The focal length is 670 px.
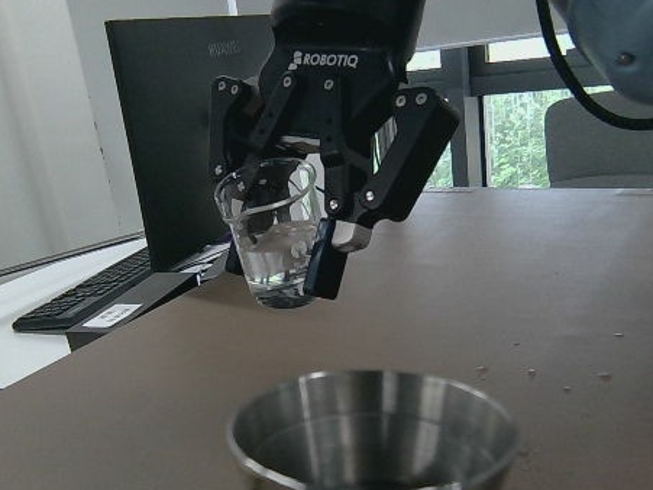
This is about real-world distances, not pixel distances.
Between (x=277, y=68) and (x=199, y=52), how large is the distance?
2.268ft

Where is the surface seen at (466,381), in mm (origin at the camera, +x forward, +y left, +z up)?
(579, -122, -119)

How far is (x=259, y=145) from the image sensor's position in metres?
0.34

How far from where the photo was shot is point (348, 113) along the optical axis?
319mm

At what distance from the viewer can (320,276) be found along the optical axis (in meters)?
0.32

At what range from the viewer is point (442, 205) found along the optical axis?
116.7 centimetres

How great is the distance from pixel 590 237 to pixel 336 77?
686 millimetres

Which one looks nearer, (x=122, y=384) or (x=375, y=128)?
(x=375, y=128)

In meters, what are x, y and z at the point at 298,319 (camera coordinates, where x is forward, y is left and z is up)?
(0.762, 0.031, -0.085)

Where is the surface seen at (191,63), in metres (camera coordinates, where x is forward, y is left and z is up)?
(0.966, 0.190, 0.256)

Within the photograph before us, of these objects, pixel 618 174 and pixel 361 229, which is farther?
pixel 618 174

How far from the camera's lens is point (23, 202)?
251.4cm

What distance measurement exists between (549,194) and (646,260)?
36.5 cm

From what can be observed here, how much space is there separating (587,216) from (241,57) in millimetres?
594

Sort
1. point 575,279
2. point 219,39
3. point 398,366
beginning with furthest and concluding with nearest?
point 219,39 > point 575,279 > point 398,366

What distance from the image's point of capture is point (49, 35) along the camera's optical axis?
2.24 meters

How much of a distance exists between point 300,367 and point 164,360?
0.15 metres

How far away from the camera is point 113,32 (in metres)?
0.81

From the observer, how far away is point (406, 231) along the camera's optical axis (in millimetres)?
1048

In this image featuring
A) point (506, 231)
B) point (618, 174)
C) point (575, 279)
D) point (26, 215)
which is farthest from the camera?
point (26, 215)

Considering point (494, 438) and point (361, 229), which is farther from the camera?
point (361, 229)

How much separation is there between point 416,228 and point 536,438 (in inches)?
23.43

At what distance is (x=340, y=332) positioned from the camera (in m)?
0.71
